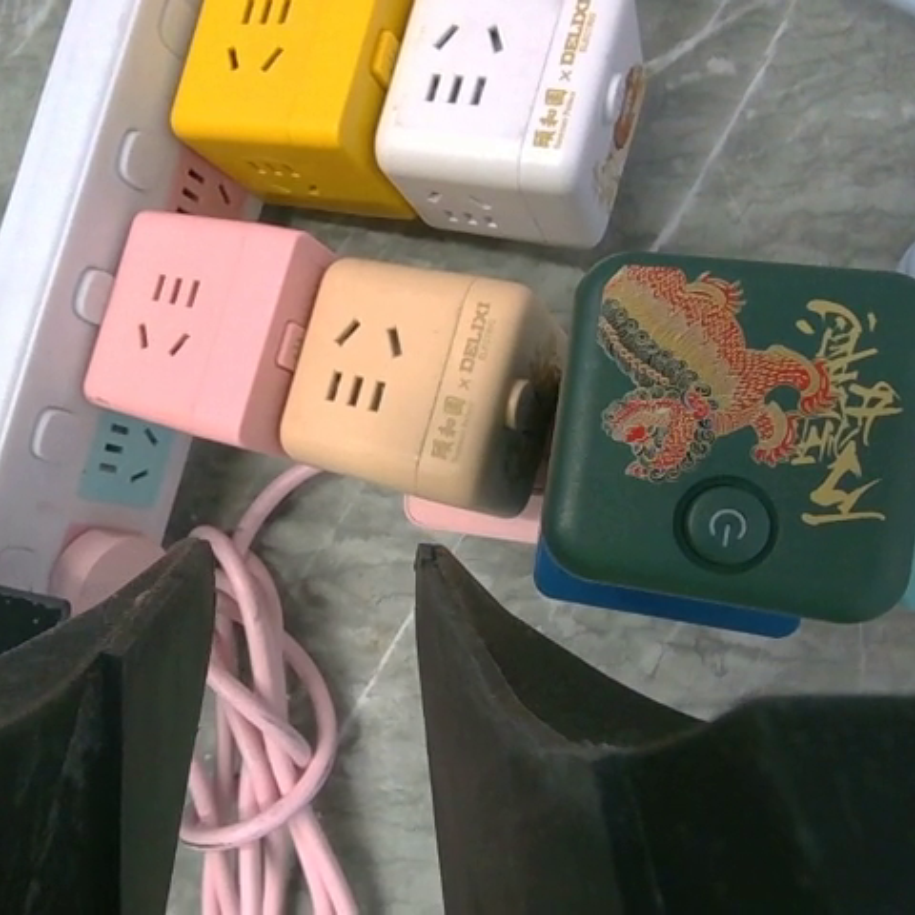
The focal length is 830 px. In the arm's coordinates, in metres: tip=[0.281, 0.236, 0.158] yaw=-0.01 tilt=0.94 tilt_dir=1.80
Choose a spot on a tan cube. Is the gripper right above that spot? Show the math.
Tan cube: pixel (406, 380)
Where the gripper would land: (456, 520)
Gap right in the image ≈ 0.005 m, ignoring height (the point only appears left of the landing spot because of the viewpoint)
Gap up in the image ≈ 0.038 m
Image right, in the arm's axes = (cos(yaw), sin(yaw)) = (cos(-0.01), sin(-0.01)) = (1.000, -0.010)
Image up, in the arm's axes = (-sin(yaw), cos(yaw)) = (0.010, 1.000)
Move = gap right × image right + gap up × image up = 0.005 × (1.000, -0.010) + 0.038 × (0.010, 1.000) = (0.005, 0.038) m
Target = tip + move = (0.281, 0.236) + (0.005, 0.038) = (0.286, 0.274) m
Distance to move = √(0.005² + 0.038²) = 0.038 m
Lined up (within 0.02 m)? 0.038 ≥ 0.02, so no
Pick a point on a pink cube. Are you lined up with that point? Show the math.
Pink cube: pixel (197, 328)
Where the gripper would land: (456, 520)
Gap right in the image ≈ -0.054 m
Gap up in the image ≈ 0.054 m
Image right, in the arm's axes = (cos(yaw), sin(yaw)) = (cos(-0.01), sin(-0.01)) = (1.000, -0.010)
Image up, in the arm's axes = (-sin(yaw), cos(yaw)) = (0.010, 1.000)
Move = gap right × image right + gap up × image up = -0.054 × (1.000, -0.010) + 0.054 × (0.010, 1.000) = (-0.053, 0.055) m
Target = tip + move = (0.281, 0.236) + (-0.053, 0.055) = (0.228, 0.291) m
Distance to move = √((-0.053)² + 0.055²) = 0.076 m
Lined up (within 0.02 m)? 0.076 ≥ 0.02, so no
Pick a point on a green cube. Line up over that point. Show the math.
Green cube: pixel (740, 441)
Where the gripper would land: (456, 520)
Gap right in the image ≈ 0.072 m
Gap up in the image ≈ 0.020 m
Image right, in the arm's axes = (cos(yaw), sin(yaw)) = (cos(-0.01), sin(-0.01)) = (1.000, -0.010)
Image up, in the arm's axes = (-sin(yaw), cos(yaw)) = (0.010, 1.000)
Move = gap right × image right + gap up × image up = 0.072 × (1.000, -0.010) + 0.020 × (0.010, 1.000) = (0.072, 0.019) m
Target = tip + move = (0.281, 0.236) + (0.072, 0.019) = (0.353, 0.255) m
Distance to move = √(0.072² + 0.019²) = 0.074 m
Already lined up (within 0.02 m)? 0.074 ≥ 0.02, so no
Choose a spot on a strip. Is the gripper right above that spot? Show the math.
Strip: pixel (20, 361)
Where the gripper would land: (456, 520)
Gap right in the image ≈ -0.101 m
Gap up in the image ≈ 0.046 m
Image right, in the arm's axes = (cos(yaw), sin(yaw)) = (cos(-0.01), sin(-0.01)) = (1.000, -0.010)
Image up, in the arm's axes = (-sin(yaw), cos(yaw)) = (0.010, 1.000)
Move = gap right × image right + gap up × image up = -0.101 × (1.000, -0.010) + 0.046 × (0.010, 1.000) = (-0.101, 0.047) m
Target = tip + move = (0.281, 0.236) + (-0.101, 0.047) = (0.180, 0.283) m
Distance to move = √((-0.101)² + 0.047²) = 0.111 m
Lined up (within 0.02 m)? 0.111 ≥ 0.02, so no
